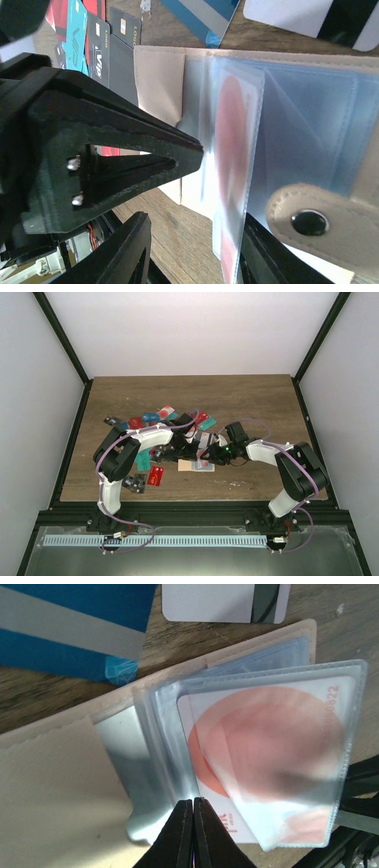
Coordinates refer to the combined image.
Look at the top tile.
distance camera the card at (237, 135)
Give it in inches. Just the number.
3.7
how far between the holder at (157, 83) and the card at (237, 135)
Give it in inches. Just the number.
3.1
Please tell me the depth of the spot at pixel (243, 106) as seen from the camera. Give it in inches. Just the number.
3.5
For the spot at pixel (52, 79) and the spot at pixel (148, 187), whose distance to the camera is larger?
spot at pixel (148, 187)
